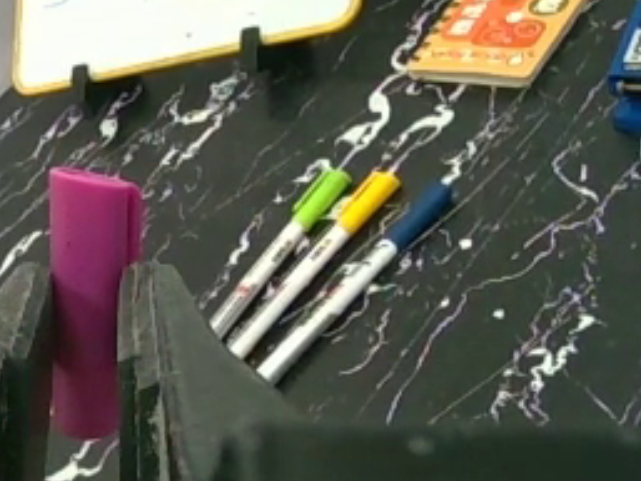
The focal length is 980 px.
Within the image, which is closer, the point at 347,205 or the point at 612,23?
the point at 347,205

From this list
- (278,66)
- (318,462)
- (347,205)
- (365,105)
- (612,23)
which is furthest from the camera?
(278,66)

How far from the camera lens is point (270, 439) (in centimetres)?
3.5

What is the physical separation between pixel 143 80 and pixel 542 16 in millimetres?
306

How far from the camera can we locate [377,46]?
0.639m

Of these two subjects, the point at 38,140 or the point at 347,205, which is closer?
the point at 347,205

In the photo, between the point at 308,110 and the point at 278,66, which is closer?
the point at 308,110

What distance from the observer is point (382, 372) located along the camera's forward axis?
455 millimetres

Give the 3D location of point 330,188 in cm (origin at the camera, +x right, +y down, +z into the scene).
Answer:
(0.4, -2.9, 54.3)

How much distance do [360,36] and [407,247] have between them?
20.7 cm

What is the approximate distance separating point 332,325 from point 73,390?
341 millimetres

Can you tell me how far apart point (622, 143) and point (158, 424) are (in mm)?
444

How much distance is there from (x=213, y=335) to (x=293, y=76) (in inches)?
21.98

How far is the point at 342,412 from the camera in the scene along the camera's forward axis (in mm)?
447

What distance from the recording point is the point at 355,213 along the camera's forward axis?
52.0 centimetres

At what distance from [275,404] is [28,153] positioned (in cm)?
68.3

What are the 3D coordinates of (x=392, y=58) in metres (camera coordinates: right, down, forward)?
(0.044, -0.114, 0.623)

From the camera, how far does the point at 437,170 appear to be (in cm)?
53.5

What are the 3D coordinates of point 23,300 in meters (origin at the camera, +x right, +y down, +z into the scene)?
(-0.036, 0.008, 0.118)

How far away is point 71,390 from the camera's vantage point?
0.484ft

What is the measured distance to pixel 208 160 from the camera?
2.052 ft

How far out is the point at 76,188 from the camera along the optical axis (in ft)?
0.451

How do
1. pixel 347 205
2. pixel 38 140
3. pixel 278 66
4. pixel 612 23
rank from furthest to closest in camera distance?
pixel 38 140
pixel 278 66
pixel 612 23
pixel 347 205
